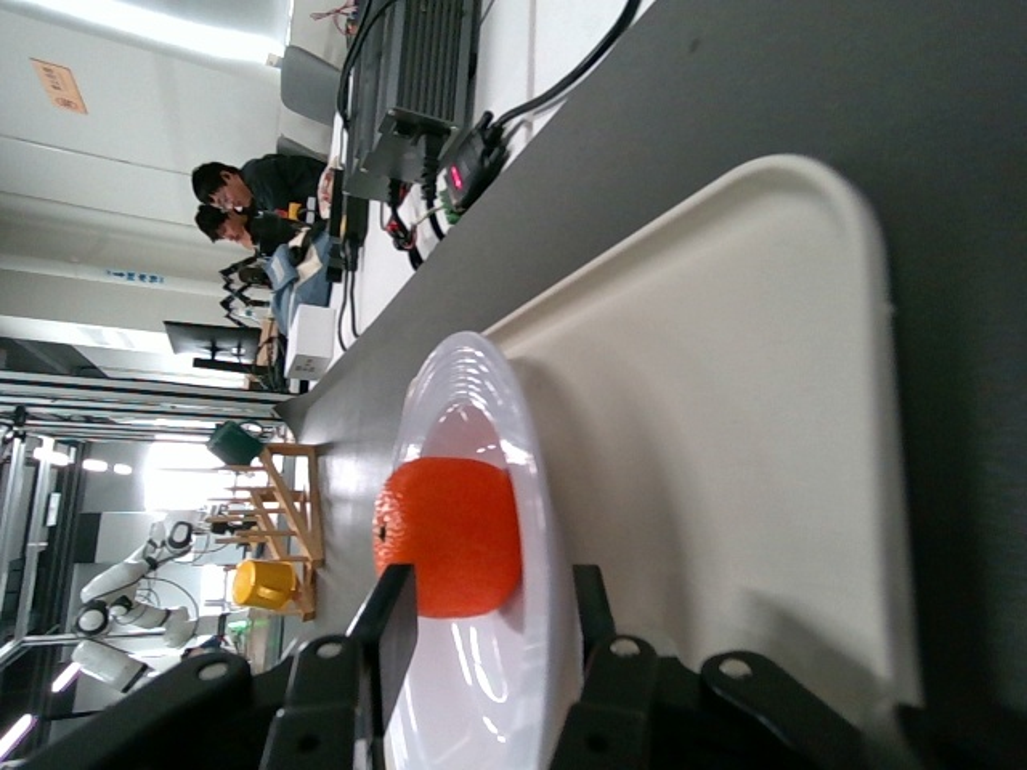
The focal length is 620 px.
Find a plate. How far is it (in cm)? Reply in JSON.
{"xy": [493, 680], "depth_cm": 26.5}
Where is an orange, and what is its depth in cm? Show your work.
Location: (443, 509)
Edges: (446, 457), (446, 616)
Size in pixels = 616 - 457 = 159 px
Actual size ≈ 6.1 cm
Distance = focal length × actual size / size in pixels = 620 × 6.1 / 159 = 23.8 cm
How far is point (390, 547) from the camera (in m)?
0.230
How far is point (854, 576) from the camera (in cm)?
13.1
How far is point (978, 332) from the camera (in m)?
0.115
